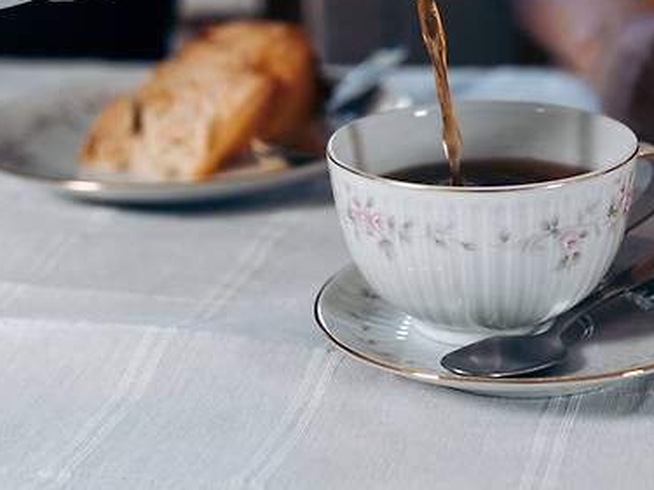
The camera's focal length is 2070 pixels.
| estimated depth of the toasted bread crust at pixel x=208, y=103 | 97.2 centimeters. |
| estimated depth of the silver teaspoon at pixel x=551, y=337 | 71.5 centimeters. |
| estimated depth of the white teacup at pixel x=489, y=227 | 69.2 centimeters. |
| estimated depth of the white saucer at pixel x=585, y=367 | 69.4 centimeters. |
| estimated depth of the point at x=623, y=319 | 72.8 centimeters. |
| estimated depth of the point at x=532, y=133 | 78.0 centimeters. |
